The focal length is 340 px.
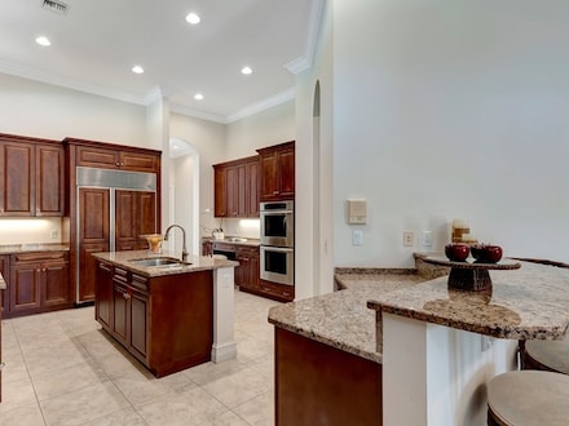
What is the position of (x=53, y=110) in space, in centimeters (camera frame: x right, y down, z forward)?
(-353, -156, 487)

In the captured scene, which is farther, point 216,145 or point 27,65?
point 216,145

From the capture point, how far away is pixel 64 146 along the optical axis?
4.68 m

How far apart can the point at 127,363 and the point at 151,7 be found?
11.6 ft

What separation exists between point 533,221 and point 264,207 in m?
3.69

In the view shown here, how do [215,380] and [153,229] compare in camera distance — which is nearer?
[215,380]

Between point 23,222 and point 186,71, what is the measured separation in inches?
129

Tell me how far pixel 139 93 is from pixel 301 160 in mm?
3415

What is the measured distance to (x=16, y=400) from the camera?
7.54ft

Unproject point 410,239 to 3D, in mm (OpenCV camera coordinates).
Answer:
(888, 192, 2504)

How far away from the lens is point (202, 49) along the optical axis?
430cm

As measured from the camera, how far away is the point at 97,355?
10.1 ft

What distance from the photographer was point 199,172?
22.3 feet

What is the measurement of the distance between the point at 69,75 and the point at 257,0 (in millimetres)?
3337

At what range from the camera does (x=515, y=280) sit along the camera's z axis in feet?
4.75

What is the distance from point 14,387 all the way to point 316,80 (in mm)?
3931

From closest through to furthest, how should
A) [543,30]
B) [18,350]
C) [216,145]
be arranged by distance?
1. [543,30]
2. [18,350]
3. [216,145]

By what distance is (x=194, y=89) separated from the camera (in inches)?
220

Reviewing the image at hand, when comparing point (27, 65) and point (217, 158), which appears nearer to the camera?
point (27, 65)

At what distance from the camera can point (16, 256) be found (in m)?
4.10

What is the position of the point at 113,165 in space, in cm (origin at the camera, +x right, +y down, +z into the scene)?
(-262, -71, 492)

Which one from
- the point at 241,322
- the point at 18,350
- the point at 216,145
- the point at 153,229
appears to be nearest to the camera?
the point at 18,350

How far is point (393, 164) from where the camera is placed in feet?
8.25
